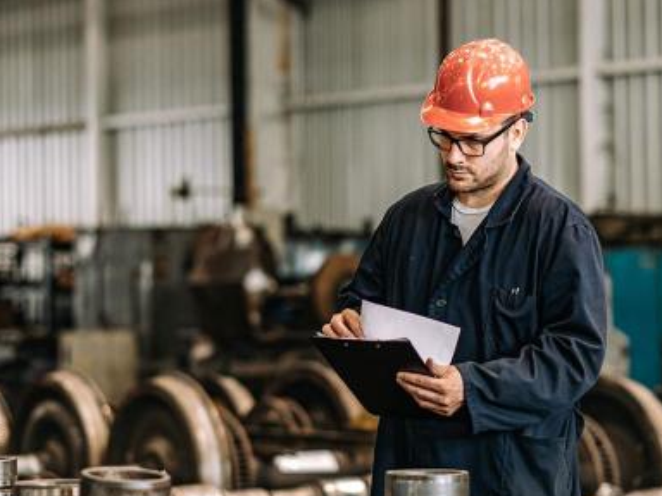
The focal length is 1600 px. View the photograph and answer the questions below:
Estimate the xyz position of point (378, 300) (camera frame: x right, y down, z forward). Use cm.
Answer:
(10, 11, 343)

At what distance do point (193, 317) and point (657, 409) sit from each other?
6.70 m

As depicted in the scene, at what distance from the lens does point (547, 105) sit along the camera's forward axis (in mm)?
13620

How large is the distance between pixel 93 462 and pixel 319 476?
1.24 meters

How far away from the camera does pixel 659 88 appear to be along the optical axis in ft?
42.3

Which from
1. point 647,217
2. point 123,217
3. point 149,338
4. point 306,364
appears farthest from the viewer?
point 123,217

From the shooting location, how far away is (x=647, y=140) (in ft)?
42.4

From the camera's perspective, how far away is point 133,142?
17.3 m

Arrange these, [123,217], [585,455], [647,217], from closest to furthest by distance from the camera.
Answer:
[585,455]
[647,217]
[123,217]

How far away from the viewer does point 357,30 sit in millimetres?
15201

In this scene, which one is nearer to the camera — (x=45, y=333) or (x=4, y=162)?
(x=45, y=333)

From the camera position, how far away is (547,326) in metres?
3.11

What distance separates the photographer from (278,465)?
697cm

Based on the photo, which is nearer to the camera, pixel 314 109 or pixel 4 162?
pixel 314 109

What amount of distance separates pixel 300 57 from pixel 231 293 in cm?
451

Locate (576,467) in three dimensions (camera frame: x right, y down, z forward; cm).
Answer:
(49, 44, 323)

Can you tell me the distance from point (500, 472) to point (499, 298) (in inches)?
13.3

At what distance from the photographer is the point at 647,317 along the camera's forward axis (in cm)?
1074

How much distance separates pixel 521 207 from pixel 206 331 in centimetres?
916

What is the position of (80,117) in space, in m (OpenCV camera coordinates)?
(-2.81, -1.46, 17.90)

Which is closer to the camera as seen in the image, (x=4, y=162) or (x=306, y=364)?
(x=306, y=364)

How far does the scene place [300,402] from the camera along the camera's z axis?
9200 millimetres

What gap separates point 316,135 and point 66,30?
4099 mm
